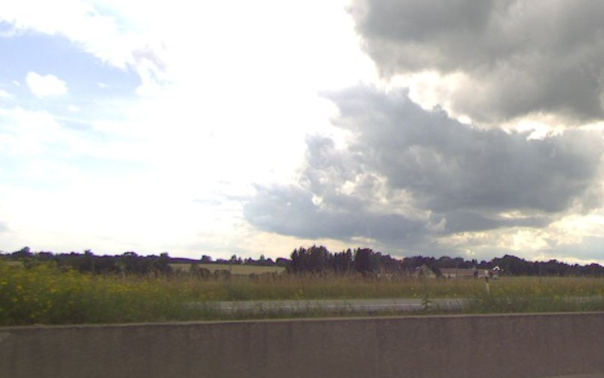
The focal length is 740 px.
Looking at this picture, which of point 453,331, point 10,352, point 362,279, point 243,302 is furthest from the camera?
point 362,279

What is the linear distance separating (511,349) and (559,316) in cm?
70

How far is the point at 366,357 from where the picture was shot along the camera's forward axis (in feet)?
20.6

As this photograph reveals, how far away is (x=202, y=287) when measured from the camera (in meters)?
6.58

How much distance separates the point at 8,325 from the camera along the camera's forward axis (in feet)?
17.9

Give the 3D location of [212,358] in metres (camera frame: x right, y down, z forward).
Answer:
(-0.67, 1.26, 5.81)

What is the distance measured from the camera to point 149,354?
18.5 ft

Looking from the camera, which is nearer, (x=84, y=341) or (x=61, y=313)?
(x=84, y=341)

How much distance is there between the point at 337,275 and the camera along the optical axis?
102 ft

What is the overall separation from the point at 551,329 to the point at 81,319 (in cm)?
428

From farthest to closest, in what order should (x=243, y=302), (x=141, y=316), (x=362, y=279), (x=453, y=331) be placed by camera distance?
(x=362, y=279) → (x=243, y=302) → (x=453, y=331) → (x=141, y=316)

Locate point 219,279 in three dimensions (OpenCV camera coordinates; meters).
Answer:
(-3.03, 3.30, 28.69)

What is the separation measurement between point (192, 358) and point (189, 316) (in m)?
0.32

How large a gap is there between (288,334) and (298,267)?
24.9m

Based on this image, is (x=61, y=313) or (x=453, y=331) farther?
(x=453, y=331)

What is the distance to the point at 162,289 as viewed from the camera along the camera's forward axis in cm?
699

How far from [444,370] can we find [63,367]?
3.13 meters

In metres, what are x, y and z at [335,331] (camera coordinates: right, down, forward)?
(0.29, 1.15, 6.21)

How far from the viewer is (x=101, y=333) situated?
5.57 metres

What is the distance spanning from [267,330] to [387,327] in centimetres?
108

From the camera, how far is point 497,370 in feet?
22.0

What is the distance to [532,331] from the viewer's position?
692 cm
